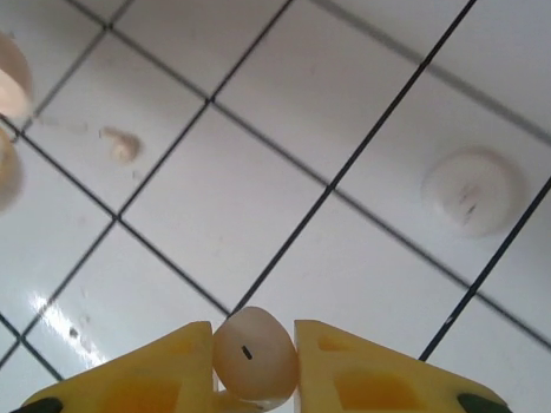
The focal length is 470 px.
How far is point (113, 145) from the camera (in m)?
0.319
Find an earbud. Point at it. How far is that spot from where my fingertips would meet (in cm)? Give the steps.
Where the fingertips would meet: pixel (255, 348), depth ≈ 9.3 cm
Earbud: pixel (254, 352), depth ≈ 8.2 cm
Forward = object depth − fingertip depth = 8.2 − 9.3 = -1.1 cm
Right of the fingertips ≈ 0.0 cm
Down from the fingertips ≈ -0.3 cm
Distance = √(forward² + right² + down²) = √((-1.1)² + 0.0² + (-0.3)²) = 1.1 cm
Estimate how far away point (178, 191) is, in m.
0.306
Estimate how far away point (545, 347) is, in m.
0.253
